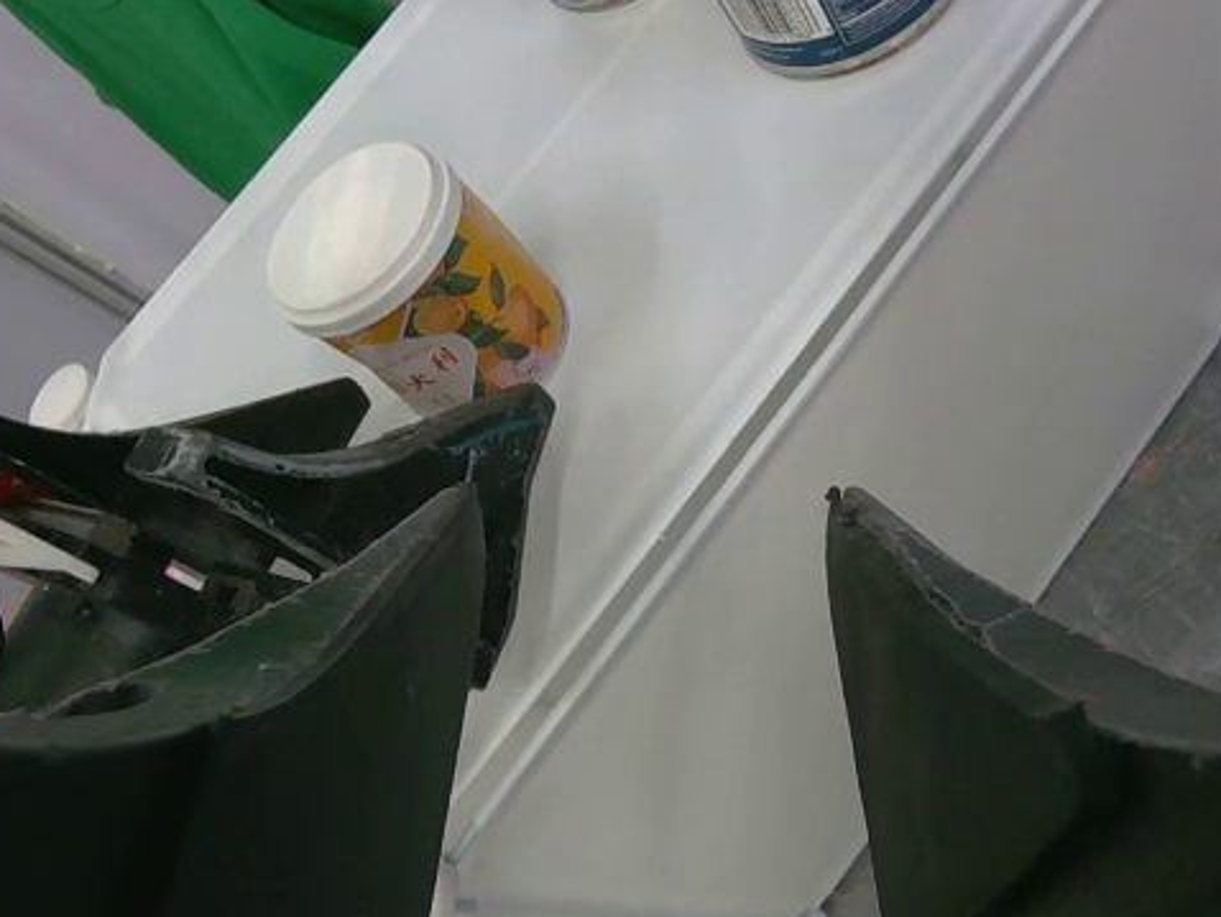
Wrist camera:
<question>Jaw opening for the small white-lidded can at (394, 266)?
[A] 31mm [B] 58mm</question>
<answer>B</answer>
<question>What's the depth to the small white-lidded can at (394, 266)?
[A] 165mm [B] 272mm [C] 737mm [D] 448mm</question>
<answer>B</answer>
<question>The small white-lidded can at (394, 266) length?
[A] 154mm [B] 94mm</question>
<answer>B</answer>
